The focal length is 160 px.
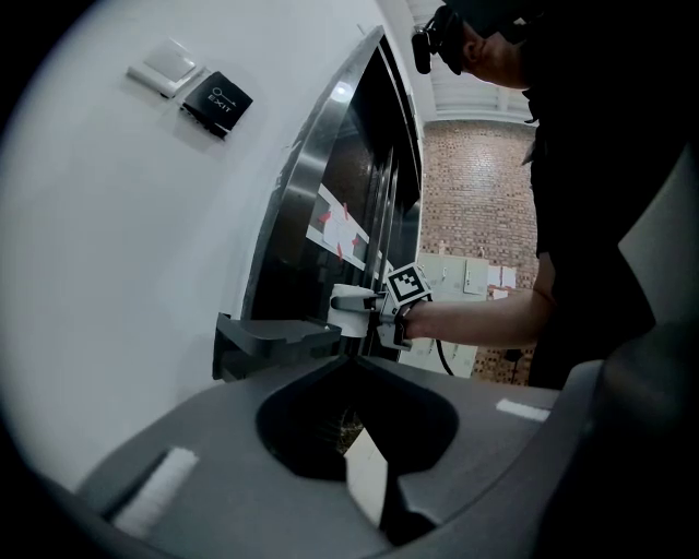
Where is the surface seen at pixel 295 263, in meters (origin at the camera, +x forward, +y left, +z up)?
(0.281, 0.095, 0.024)

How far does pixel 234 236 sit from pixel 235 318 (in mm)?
123

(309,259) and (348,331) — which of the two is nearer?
(348,331)

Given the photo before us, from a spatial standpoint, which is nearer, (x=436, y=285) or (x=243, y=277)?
(x=243, y=277)

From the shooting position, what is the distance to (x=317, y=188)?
302mm

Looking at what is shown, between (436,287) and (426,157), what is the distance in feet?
8.582

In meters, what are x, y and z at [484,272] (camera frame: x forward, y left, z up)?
(1.918, -1.872, 0.070)

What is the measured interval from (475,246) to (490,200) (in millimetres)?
953

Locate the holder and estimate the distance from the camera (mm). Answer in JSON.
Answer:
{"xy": [274, 337], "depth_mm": 149}

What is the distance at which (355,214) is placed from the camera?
3.125 feet

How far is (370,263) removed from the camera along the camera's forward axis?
3.684 feet

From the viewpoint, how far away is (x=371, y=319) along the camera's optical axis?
0.350m

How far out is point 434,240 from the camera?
93.04 inches

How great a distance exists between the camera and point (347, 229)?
0.888m

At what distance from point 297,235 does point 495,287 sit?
2673 mm

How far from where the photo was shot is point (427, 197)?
8.328 ft

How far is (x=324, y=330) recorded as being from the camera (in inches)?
9.45

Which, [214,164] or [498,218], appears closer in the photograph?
[214,164]
